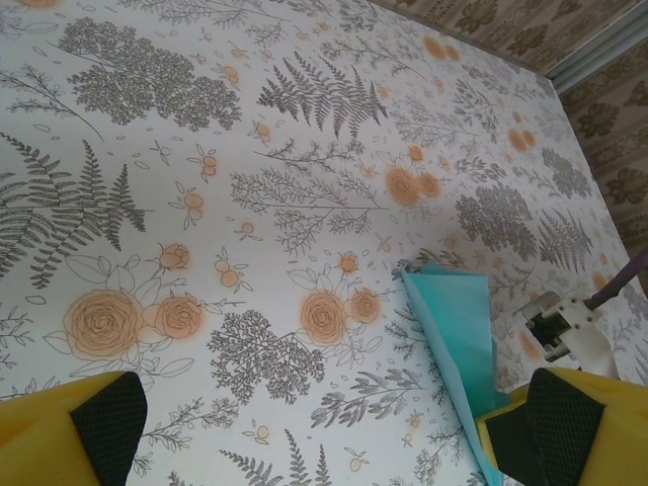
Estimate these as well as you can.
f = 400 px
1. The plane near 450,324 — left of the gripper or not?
No
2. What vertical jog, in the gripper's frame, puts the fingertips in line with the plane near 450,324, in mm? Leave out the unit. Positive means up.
-132
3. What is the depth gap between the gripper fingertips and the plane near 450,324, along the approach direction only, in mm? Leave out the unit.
197
